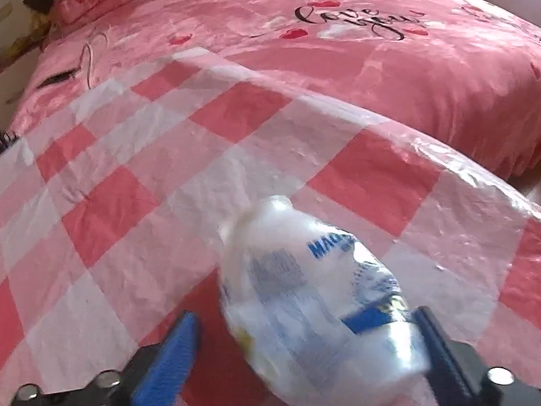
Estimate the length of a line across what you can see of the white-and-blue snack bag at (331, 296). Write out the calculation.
True size ≈ 5.4 cm
Opposite edges: (245, 355), (381, 263)
Apparent size = √((381 - 245)² + (355 - 263)²) = 164 px
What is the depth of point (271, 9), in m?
0.645
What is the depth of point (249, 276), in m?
0.104
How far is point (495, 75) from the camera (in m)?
0.482
